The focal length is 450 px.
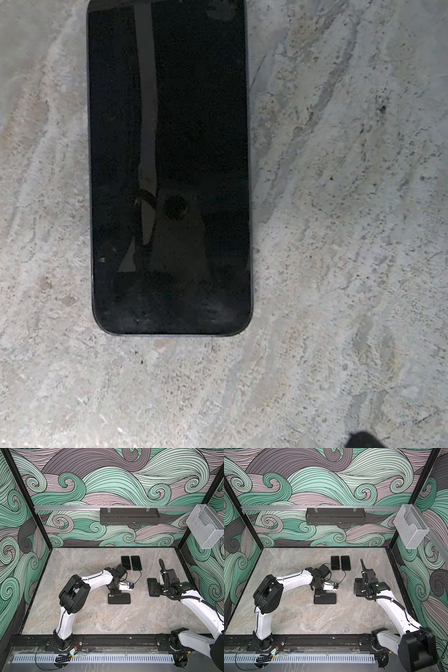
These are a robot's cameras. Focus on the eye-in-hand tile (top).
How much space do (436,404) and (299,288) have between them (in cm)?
7.3

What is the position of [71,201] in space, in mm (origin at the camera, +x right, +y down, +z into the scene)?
(-71, -10, 199)

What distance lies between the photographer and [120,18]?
19.2 centimetres

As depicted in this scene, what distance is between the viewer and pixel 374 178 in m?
0.216

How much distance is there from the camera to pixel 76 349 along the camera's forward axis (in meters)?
0.199

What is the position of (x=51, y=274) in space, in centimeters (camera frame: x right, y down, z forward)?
(-8.0, 2.2, 19.8)

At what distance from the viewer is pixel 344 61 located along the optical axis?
0.214 metres

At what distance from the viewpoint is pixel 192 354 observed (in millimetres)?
206

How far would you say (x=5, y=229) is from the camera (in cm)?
19.4

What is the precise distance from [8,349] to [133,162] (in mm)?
101

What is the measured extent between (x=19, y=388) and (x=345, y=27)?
8.43 inches

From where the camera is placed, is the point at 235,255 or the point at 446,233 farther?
the point at 446,233

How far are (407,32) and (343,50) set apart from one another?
28mm

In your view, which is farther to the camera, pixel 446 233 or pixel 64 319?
pixel 446 233

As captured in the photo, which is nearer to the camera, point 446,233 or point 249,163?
point 249,163

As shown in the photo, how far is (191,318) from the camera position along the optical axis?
198 mm

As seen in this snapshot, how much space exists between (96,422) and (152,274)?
7.0 cm

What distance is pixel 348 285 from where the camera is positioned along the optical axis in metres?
0.215

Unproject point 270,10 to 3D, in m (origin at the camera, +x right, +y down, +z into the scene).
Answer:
(0.019, -0.091, 0.209)

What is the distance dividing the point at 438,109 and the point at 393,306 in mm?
83

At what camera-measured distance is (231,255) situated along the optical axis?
200 mm
